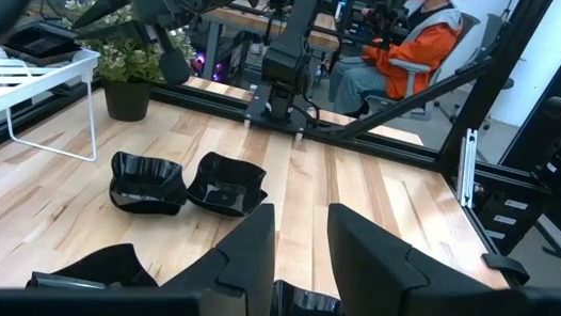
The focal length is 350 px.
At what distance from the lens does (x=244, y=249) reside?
7.3 centimetres

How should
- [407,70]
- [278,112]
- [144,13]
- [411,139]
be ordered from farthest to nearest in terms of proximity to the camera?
[407,70], [411,139], [278,112], [144,13]

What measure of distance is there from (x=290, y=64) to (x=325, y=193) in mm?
247

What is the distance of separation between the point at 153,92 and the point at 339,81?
5.819 ft

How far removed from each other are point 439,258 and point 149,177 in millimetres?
398

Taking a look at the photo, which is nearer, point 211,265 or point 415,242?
point 211,265

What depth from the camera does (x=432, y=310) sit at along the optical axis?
0.051 meters

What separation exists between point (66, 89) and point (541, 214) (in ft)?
3.074

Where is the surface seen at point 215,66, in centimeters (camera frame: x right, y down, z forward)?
(-39.7, -55.8, 211.1)

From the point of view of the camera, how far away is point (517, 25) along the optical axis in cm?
55.0

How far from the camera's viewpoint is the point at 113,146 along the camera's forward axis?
1.677 ft

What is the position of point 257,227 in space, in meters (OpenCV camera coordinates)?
(-0.006, 0.017, 0.086)

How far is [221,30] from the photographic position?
6.391 ft

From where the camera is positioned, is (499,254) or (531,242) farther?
(531,242)

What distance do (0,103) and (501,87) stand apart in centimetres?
68.8

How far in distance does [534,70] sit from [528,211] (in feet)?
10.188

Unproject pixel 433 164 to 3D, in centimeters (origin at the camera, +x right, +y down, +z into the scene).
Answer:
(30.0, 1.4, 68.5)

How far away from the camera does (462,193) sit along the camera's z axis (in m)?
0.608

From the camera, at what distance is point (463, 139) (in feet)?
2.094

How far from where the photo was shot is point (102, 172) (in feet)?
1.496

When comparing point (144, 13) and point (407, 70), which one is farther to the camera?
point (407, 70)

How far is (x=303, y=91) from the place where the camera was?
66.5 centimetres

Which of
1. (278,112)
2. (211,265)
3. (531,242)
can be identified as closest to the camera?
(211,265)
